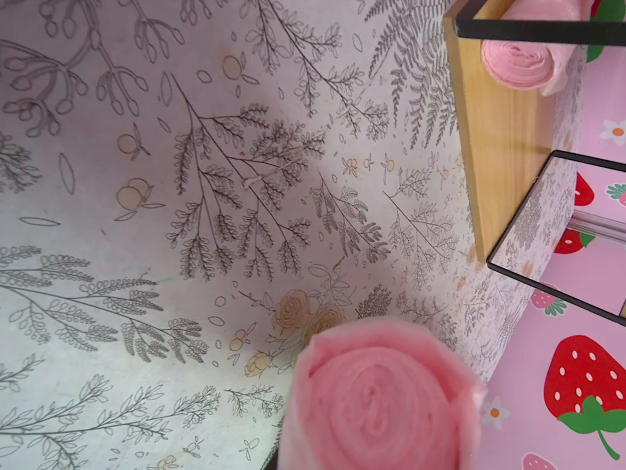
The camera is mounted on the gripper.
Question: how much further back is the shelf near (x=499, y=143) compared to the spot at pixel (x=77, y=327)
Use centimetres.
Answer: 18.0 centimetres

Question: Depth to the spot at pixel (x=211, y=185), please. Use centimetres.
Answer: 18.1 centimetres

Question: What depth would a depth sensor at the camera report for the spot at pixel (x=323, y=84) (centimetres)?
Answer: 20.3 centimetres

Question: camera to the spot at pixel (x=582, y=216) distance pls
Use centimetres.
Answer: 74.6 centimetres

